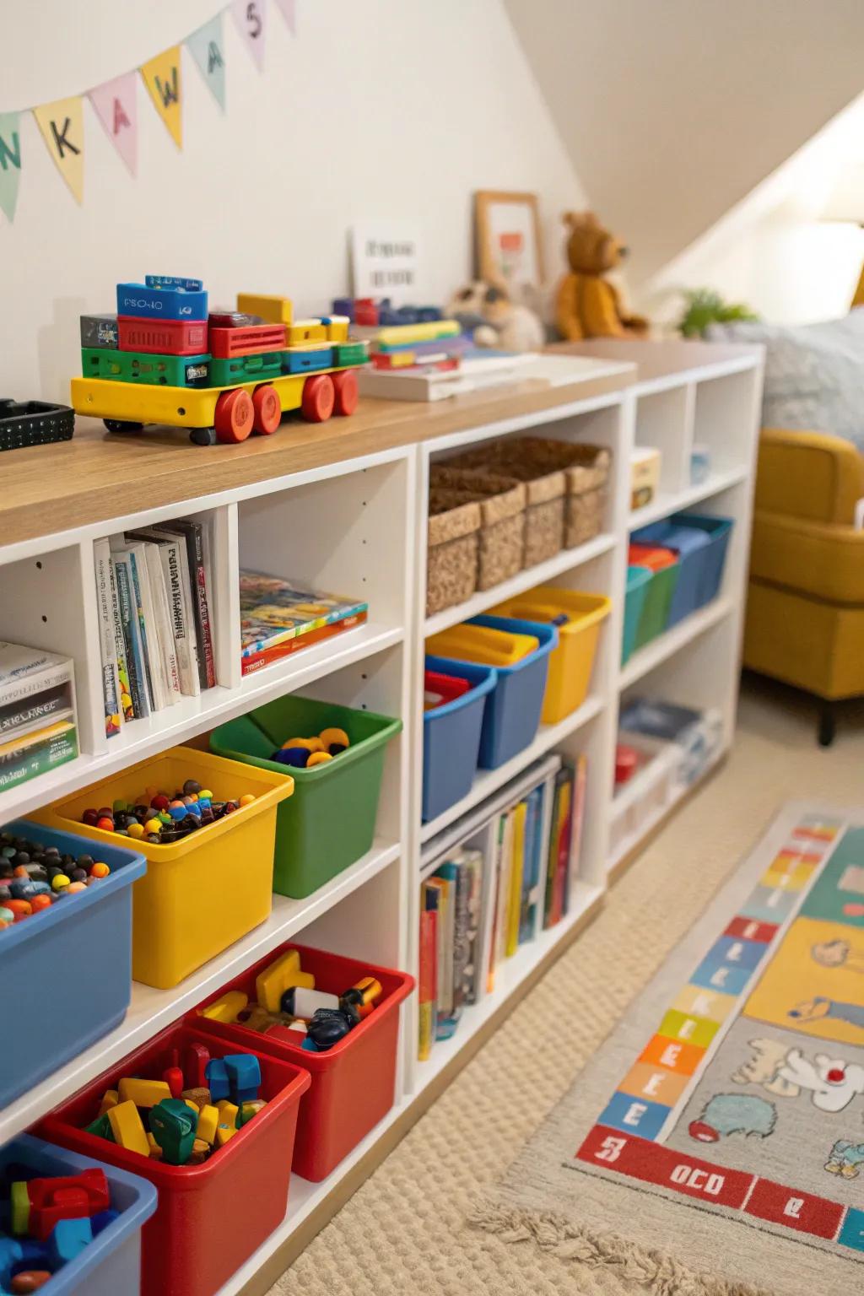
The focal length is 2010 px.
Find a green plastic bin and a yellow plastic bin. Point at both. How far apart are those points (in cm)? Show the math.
Green plastic bin: at (319, 788), depth ~ 199.5 cm
Yellow plastic bin: at (191, 866), depth ~ 183.2 cm
Gap in the image plane ~ 12.2 cm
Depth gap = 199.5 - 183.2 = 16.3 cm
Distance = sqrt(gap in the image plane**2 + depth gap**2) = sqrt(12.2**2 + 16.3**2) = 20.4 cm
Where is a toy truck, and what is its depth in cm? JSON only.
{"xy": [212, 363], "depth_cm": 191.4}
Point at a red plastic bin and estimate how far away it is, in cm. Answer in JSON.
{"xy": [338, 1066], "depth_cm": 203.1}
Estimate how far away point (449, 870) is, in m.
2.303
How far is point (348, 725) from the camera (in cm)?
214.7
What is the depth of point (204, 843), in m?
1.830
